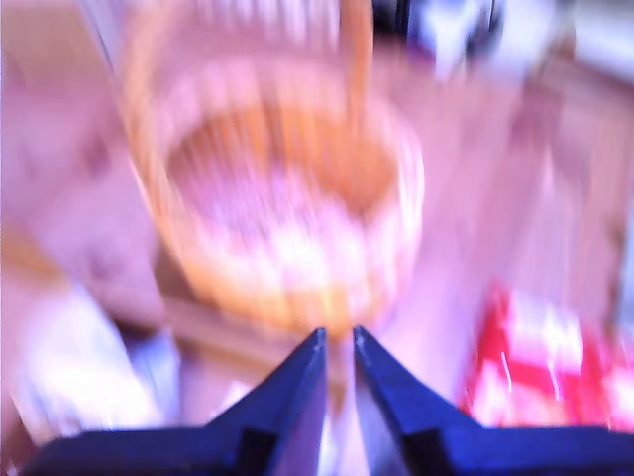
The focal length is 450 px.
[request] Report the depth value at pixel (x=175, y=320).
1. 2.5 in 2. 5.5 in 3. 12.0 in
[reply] 3. 12.0 in
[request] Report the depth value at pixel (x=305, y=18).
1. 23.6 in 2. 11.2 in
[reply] 1. 23.6 in
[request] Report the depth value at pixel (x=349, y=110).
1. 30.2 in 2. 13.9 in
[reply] 2. 13.9 in
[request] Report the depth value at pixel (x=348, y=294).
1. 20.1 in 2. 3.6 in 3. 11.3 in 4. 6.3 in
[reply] 3. 11.3 in
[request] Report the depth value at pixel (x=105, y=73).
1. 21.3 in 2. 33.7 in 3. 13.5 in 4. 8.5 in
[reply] 1. 21.3 in
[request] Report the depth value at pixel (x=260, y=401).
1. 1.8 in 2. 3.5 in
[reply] 2. 3.5 in
